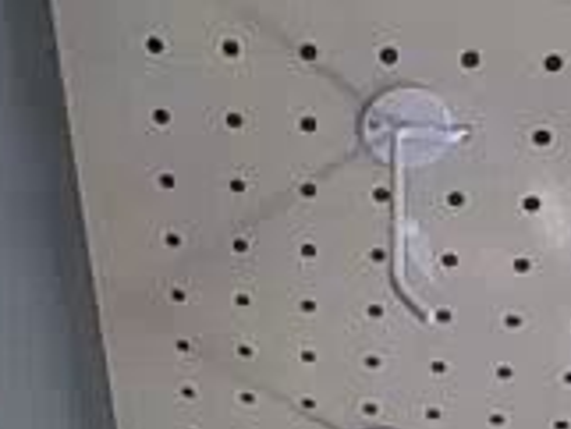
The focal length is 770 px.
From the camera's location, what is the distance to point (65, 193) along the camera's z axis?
361 mm

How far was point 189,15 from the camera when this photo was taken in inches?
10.81

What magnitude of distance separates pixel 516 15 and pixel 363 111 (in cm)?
6.4

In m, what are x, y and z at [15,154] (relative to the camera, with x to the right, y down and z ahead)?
(-0.123, -0.028, 0.354)

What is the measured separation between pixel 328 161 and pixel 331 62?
4.1 cm

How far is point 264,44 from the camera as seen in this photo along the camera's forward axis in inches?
10.88

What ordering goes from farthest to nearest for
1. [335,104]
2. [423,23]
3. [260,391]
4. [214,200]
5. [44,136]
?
[260,391] → [44,136] → [214,200] → [335,104] → [423,23]

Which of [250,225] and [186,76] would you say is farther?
[250,225]

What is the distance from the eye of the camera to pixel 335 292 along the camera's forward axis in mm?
332

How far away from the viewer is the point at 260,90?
0.29 meters

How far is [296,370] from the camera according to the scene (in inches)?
14.12

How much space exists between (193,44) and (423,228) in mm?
116

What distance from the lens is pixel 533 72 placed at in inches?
10.51

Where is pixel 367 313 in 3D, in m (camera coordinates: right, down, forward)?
(0.035, 0.042, 0.335)

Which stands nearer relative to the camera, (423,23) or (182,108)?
(423,23)

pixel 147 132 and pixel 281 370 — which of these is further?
pixel 281 370

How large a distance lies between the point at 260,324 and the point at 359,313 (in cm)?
4.5

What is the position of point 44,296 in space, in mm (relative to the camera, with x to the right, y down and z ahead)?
(-122, 40, 397)

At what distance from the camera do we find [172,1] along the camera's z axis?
0.896 ft

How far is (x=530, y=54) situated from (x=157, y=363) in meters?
0.22

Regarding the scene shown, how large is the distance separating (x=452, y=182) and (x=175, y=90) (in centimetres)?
11.2

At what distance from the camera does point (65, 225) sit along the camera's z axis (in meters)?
0.37

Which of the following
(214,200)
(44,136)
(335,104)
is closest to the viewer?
(335,104)
